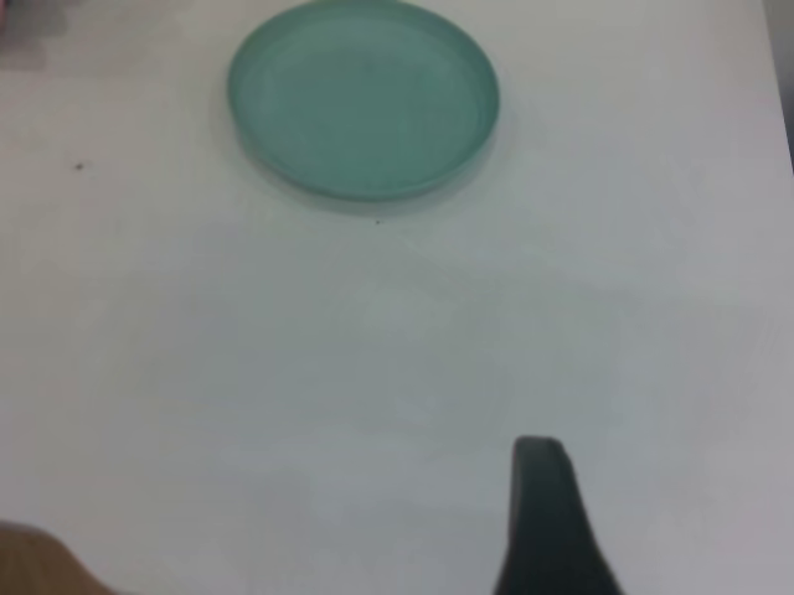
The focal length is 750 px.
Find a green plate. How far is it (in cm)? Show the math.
Location: (365, 99)
Opposite edges: (230, 100), (498, 100)
Size in pixels = 498 − 230 = 268 px
Actual size ≈ 20.4 cm
Depth = focal length × actual size ÷ size in pixels = 750 × 20.4 ÷ 268 = 57.1 cm
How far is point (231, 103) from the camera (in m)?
0.567
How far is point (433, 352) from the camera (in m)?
0.483
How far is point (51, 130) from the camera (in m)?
0.559
